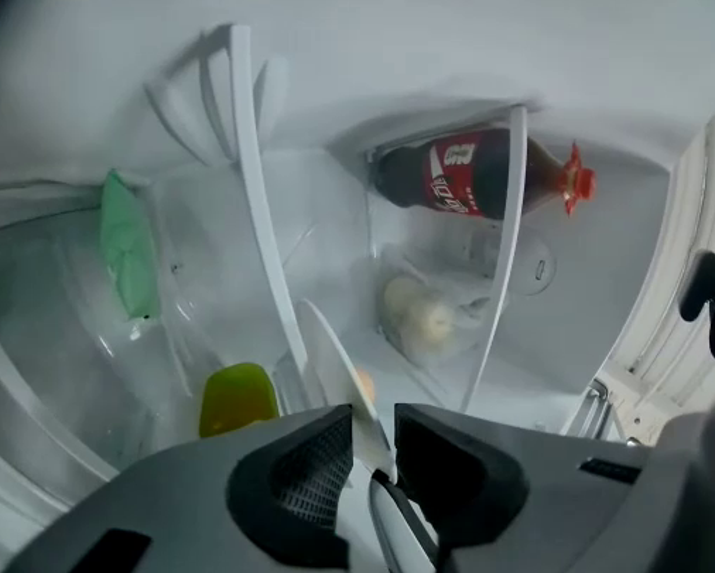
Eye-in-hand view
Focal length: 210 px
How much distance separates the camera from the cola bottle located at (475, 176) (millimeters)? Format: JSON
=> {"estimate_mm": 184}
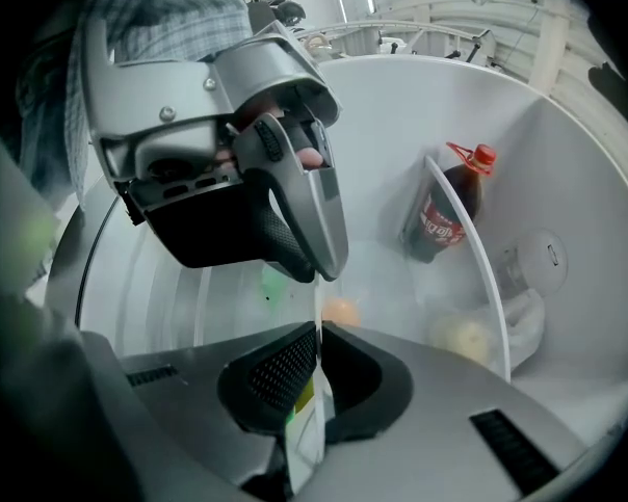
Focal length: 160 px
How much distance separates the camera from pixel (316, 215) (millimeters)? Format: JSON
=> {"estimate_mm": 92}
